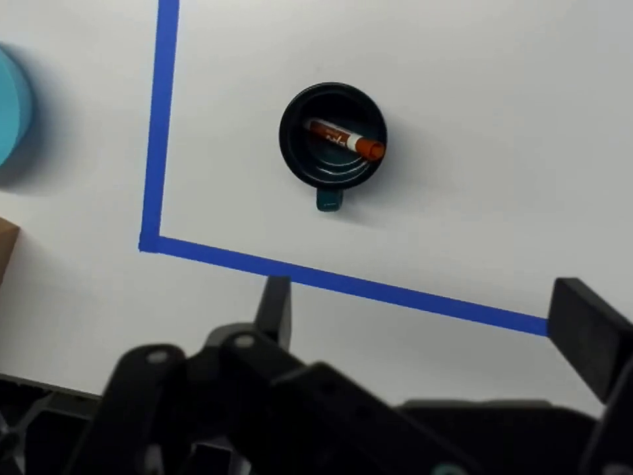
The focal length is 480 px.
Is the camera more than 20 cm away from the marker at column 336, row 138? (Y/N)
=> Y.
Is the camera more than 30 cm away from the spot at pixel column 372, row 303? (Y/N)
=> Y.
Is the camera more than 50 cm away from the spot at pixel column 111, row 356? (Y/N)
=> Y.
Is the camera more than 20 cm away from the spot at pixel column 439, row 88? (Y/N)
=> Y.
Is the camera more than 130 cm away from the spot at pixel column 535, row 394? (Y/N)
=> N.
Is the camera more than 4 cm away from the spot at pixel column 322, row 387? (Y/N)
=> Y.
